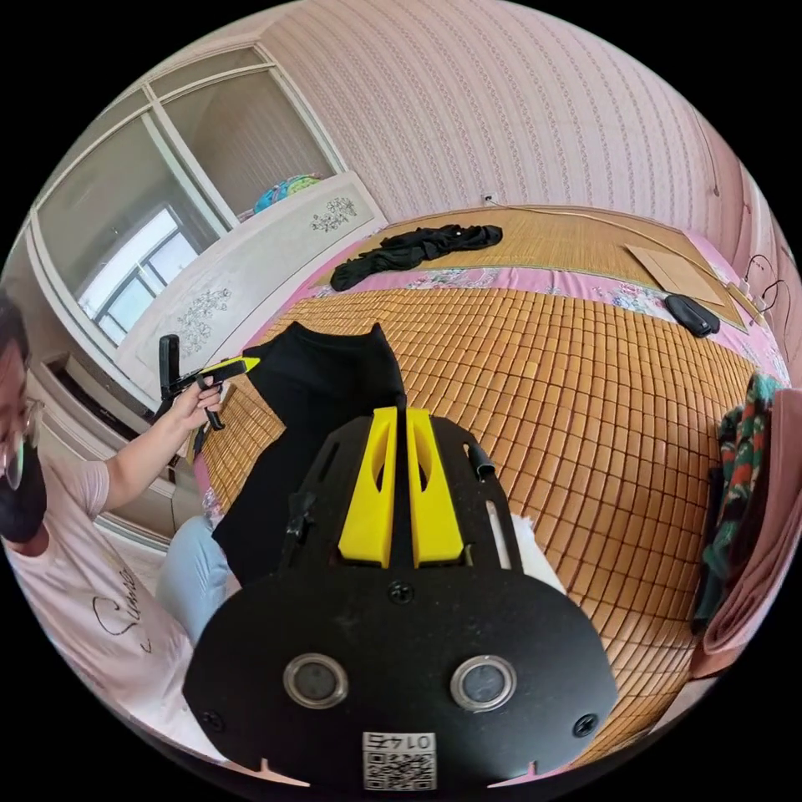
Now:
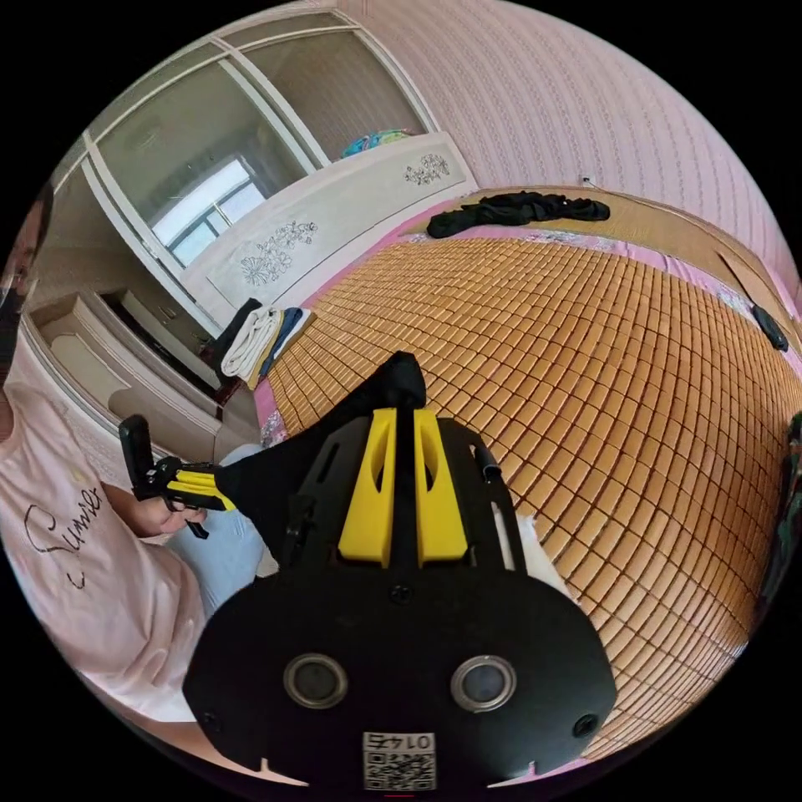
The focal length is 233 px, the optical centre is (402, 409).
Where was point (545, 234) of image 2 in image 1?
[432, 275]
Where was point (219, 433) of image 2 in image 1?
[175, 496]
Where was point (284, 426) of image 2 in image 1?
[217, 501]
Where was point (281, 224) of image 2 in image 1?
[197, 294]
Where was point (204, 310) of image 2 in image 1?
[139, 387]
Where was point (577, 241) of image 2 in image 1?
[460, 278]
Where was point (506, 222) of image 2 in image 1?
[398, 267]
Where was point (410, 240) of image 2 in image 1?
[317, 294]
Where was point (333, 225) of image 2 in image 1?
[246, 287]
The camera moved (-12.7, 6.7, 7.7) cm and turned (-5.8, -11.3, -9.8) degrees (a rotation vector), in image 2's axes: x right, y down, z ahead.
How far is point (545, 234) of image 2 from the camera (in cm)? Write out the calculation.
Match in image 1: (432, 275)
Lens distortion: too large to triangulate
Estimated depth: about 46.2 cm
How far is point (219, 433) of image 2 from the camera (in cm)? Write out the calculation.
Match in image 1: (175, 496)
Lens distortion: too large to triangulate
Estimated depth: about 193.1 cm
